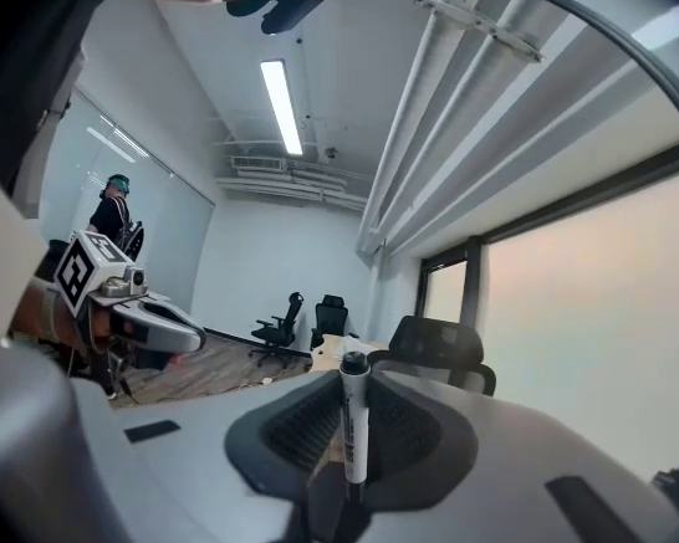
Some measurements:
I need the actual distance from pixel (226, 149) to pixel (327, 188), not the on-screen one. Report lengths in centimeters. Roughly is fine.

193 centimeters

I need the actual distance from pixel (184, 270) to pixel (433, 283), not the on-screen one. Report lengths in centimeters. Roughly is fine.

370 centimeters

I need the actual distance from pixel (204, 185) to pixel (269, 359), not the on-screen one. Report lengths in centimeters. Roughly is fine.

297 centimeters

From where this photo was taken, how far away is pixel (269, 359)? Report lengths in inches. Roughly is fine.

103 inches

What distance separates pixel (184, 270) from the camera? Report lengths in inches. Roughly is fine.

107 inches

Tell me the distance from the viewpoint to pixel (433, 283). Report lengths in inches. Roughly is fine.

72 inches

